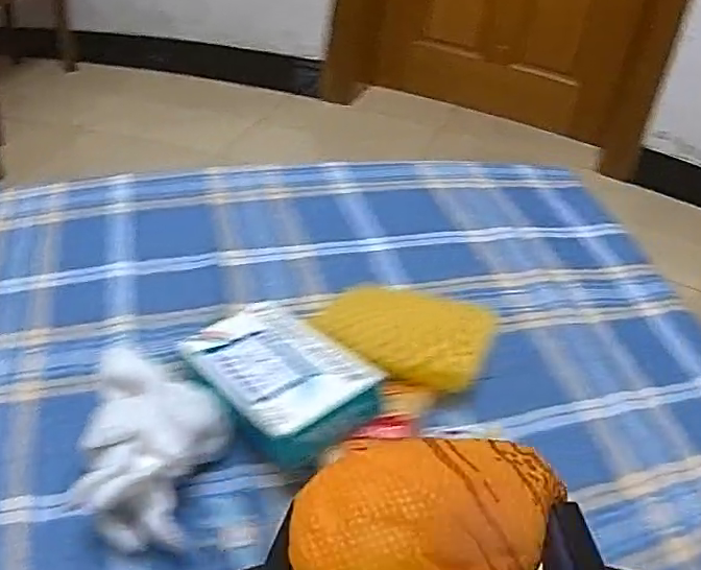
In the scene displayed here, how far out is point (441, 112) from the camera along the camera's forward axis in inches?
79.15

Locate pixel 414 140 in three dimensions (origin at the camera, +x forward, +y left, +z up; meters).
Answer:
(1.820, -0.177, 0.419)

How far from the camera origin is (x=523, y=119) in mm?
2013

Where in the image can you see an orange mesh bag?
[425,540]

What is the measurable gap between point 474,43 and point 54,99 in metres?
1.38

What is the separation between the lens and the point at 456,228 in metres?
0.42

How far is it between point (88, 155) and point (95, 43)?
2.482ft

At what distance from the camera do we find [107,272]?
1.151ft

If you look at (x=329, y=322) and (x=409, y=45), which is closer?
(x=329, y=322)

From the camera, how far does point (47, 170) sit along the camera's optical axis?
156.5cm

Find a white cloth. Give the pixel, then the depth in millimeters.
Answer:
[147, 433], 221 millimeters

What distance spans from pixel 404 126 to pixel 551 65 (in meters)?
0.51

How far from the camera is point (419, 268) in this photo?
0.38m

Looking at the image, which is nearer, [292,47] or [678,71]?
[678,71]

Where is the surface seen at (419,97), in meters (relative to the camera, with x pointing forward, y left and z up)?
(2.084, -0.219, 0.631)

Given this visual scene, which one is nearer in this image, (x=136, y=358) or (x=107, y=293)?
(x=136, y=358)

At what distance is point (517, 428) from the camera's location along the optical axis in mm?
284

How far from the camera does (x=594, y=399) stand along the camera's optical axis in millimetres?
301

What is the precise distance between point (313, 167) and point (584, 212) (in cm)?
20.3

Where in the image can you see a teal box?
(283,383)
